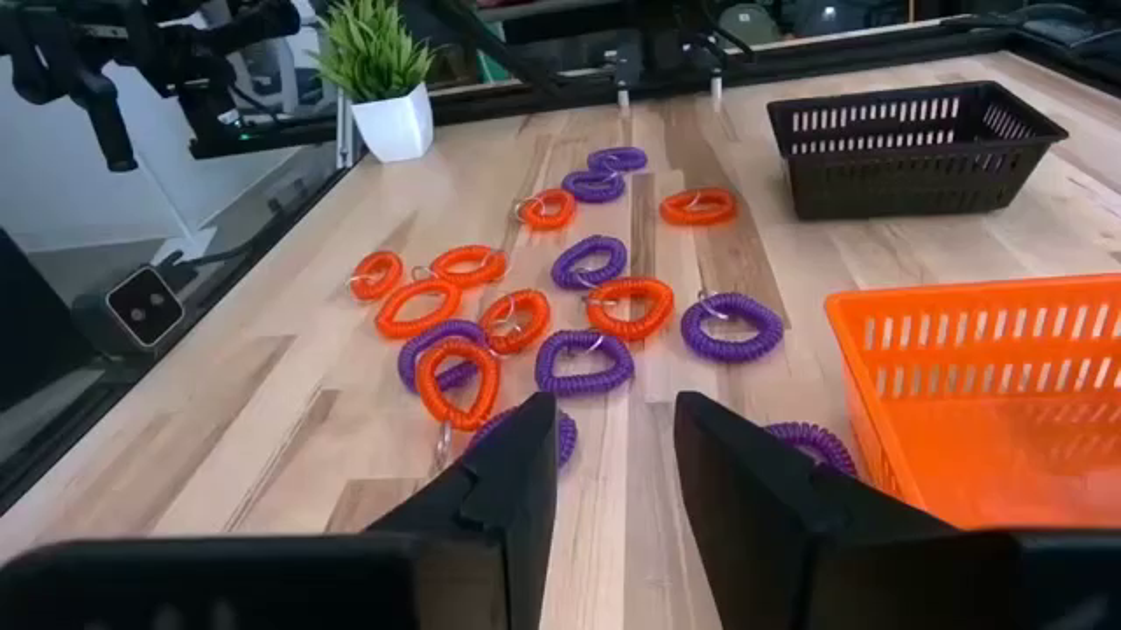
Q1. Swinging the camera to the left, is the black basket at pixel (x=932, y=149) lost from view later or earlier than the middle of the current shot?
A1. earlier

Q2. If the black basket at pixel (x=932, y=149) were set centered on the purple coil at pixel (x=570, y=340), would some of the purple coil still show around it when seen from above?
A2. no

